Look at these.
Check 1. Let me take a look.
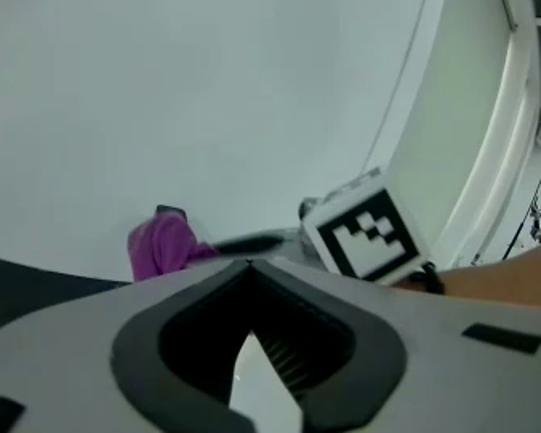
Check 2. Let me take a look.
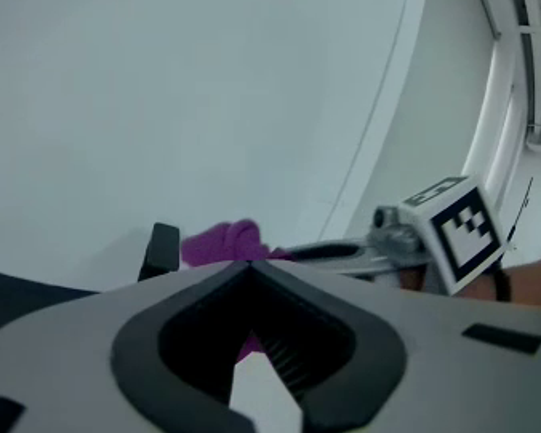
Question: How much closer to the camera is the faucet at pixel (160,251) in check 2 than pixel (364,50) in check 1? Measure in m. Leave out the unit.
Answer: 0.049

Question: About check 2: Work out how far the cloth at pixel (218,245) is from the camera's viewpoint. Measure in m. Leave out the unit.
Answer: 0.181

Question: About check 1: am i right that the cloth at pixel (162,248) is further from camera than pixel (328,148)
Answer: No

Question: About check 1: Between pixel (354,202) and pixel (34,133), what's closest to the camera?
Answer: pixel (354,202)

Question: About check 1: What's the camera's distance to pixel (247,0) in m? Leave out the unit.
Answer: 0.235

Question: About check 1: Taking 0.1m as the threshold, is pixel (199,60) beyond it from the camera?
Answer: Yes

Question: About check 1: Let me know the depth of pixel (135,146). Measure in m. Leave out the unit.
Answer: 0.282

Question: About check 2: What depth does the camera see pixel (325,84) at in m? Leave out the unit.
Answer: 0.418

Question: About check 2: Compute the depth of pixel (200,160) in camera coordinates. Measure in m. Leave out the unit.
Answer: 0.372

